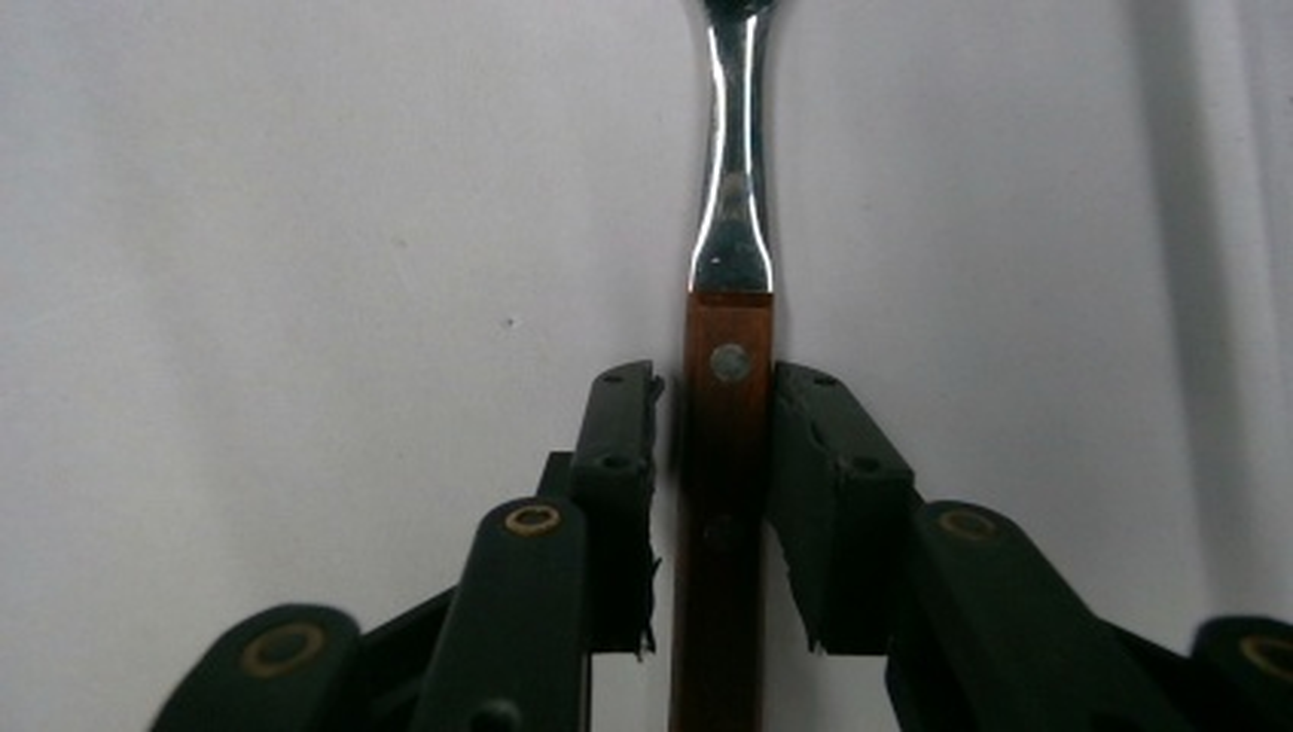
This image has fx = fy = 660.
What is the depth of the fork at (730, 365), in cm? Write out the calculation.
Physical size: about 1.2 cm
Opposite edges: (685, 364), (770, 367)
Apparent size = sqrt((770 - 685)^2 + (367 - 364)^2) = 85 px
Depth = focal length * physical size / apparent size = 660 * 1.2 / 85 = 9.3 cm
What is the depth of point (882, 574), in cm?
6.9
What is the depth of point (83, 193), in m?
0.103
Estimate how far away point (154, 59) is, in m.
0.100
